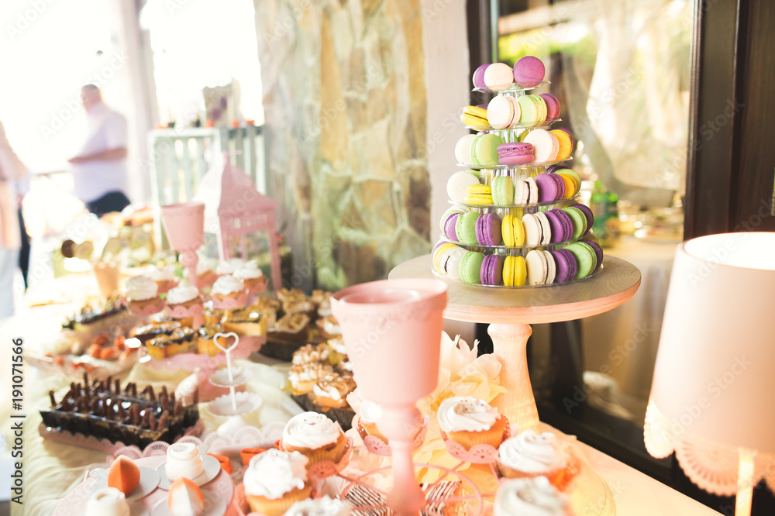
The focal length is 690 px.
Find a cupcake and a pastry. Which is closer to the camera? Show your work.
Cupcake: pixel (530, 498), depth ≈ 59.6 cm
Pastry: pixel (536, 458), depth ≈ 67.3 cm
Compare the depths: 59.6 < 67.3
Answer: cupcake
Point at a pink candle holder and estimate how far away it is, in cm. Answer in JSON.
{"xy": [396, 362], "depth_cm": 60.8}
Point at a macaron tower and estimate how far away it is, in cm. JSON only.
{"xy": [516, 190], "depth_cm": 88.1}
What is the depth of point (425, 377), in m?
0.625
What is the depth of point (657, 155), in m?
1.282
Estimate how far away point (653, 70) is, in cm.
125.6
